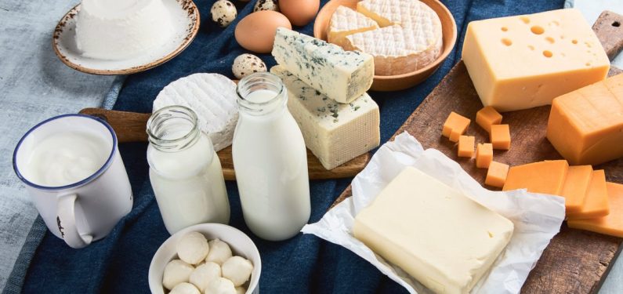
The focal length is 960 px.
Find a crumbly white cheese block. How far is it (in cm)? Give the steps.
Pixel: (331, 121)
Endpoints: (270, 71), (371, 149)
Span in pixels = sqrt((371 - 270)^2 + (149 - 71)^2) = 128 px
True span: about 12.0 cm
Depth = focal length * true span / span in pixels = 960 * 12.0 / 128 = 90.0 cm
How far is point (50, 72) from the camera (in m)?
1.08
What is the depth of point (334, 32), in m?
1.02
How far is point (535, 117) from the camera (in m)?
0.96
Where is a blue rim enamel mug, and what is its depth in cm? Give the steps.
Pixel: (84, 194)
Endpoints: (52, 117), (99, 238)
Span in pixels = sqrt((99 - 52)^2 + (238 - 117)^2) = 130 px
True span: about 11.6 cm
Depth = focal length * true span / span in pixels = 960 * 11.6 / 130 = 85.7 cm
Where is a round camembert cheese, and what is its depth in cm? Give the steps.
Pixel: (205, 103)
Endpoints: (173, 81), (235, 125)
Span in pixels = sqrt((235 - 173)^2 + (125 - 81)^2) = 76 px
True span: about 7.5 cm
Depth = focal length * true span / span in pixels = 960 * 7.5 / 76 = 94.7 cm
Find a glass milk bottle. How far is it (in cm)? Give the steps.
Pixel: (269, 159)
Endpoints: (258, 73), (280, 239)
Span in pixels = sqrt((280 - 258)^2 + (239 - 73)^2) = 167 px
True span: about 14.2 cm
Depth = focal length * true span / span in pixels = 960 * 14.2 / 167 = 81.6 cm
